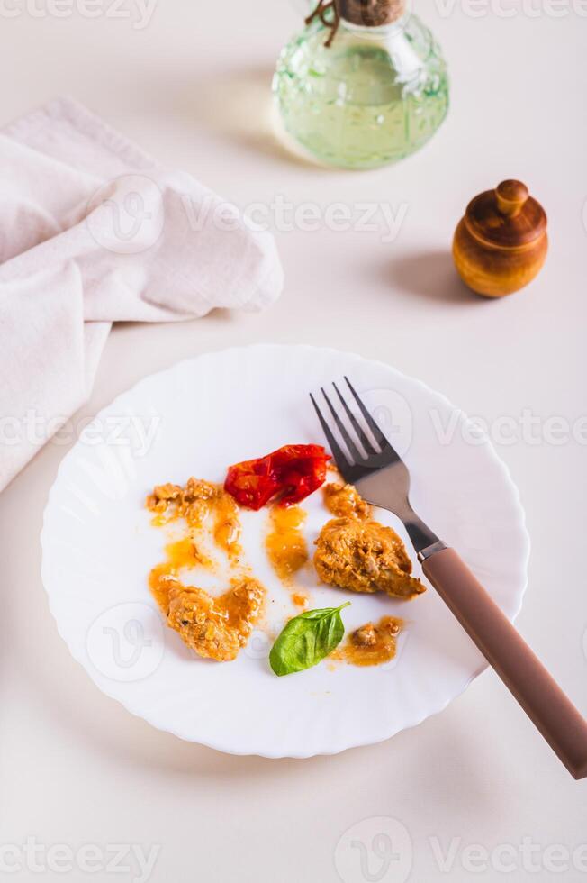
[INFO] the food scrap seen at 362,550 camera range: 25.4 in
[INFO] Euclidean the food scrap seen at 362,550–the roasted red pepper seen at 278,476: 2.4 in
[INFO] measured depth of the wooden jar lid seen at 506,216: 29.0 in
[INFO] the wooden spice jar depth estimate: 29.1 in
